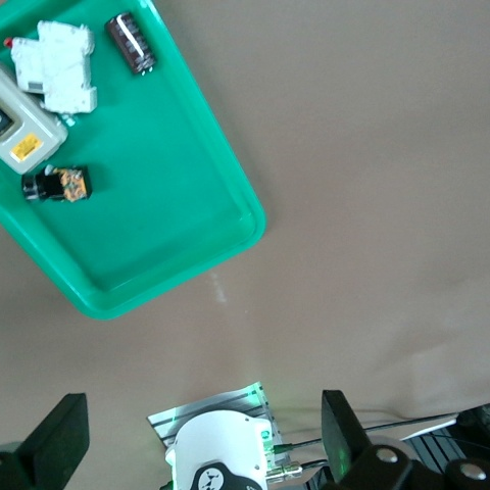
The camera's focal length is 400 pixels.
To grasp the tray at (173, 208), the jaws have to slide left.
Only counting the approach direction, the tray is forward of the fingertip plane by 13 in.
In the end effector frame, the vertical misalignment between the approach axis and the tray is 3 in up.
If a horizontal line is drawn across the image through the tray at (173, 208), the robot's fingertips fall below it.
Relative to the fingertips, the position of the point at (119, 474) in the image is lower.
